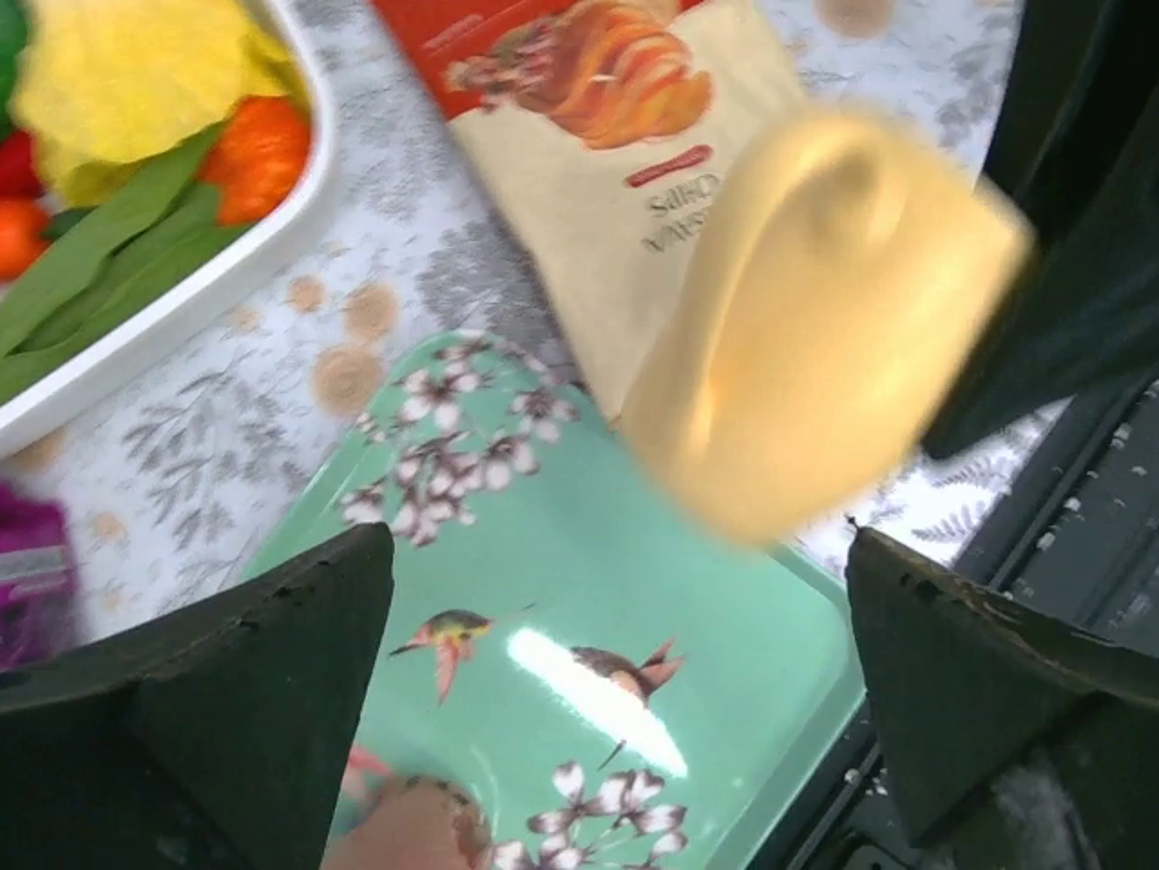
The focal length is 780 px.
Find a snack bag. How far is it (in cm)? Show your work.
Pixel: (607, 98)
Endpoints: (500, 206), (781, 49)
Size in the image = √((781 - 500)² + (206 - 49)²) = 322 px
Physical size ≈ 18.1 cm
Depth = focal length × physical size / size in the image = 780 × 18.1 / 322 = 43.8 cm
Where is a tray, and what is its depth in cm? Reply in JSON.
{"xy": [618, 678], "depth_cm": 42.5}
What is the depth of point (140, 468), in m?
0.433
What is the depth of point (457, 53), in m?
0.421
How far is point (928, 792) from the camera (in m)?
0.107
